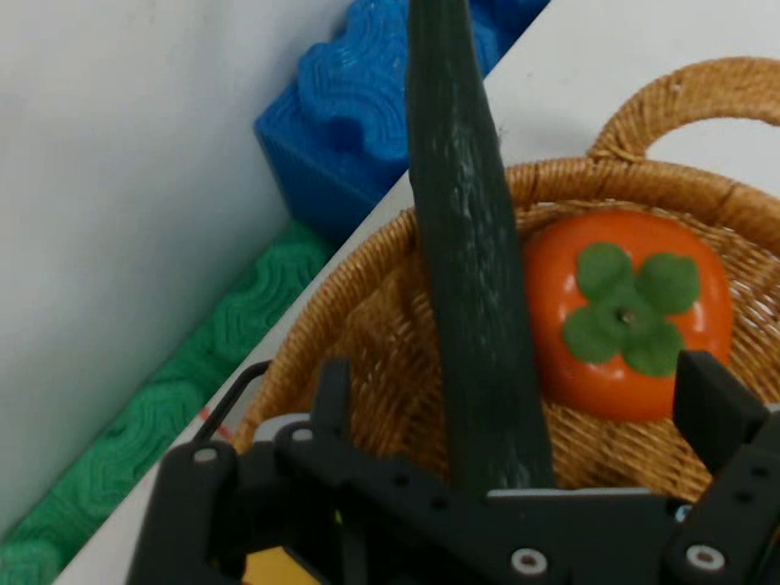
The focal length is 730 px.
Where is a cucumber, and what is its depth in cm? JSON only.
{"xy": [469, 244], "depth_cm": 25.3}
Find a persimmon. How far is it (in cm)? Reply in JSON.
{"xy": [628, 317], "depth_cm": 27.5}
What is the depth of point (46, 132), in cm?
40.2
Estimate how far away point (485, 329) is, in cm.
25.5
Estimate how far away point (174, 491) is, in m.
0.118
